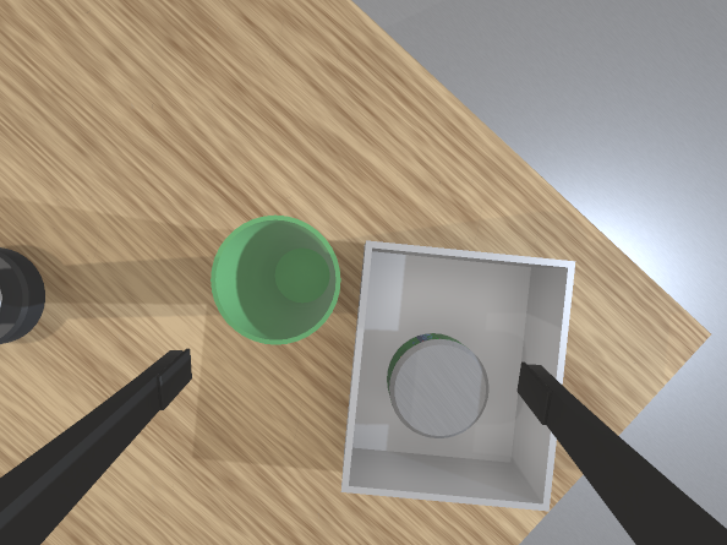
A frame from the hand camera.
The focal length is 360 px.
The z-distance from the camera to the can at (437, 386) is 307 millimetres.
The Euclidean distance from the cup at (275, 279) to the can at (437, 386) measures 171 millimetres.
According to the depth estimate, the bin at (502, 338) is 342 millimetres from the camera.
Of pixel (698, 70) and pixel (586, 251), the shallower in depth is pixel (586, 251).
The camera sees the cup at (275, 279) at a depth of 337 millimetres.
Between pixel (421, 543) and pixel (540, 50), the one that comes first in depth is pixel (421, 543).
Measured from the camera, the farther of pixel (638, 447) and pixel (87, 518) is pixel (638, 447).
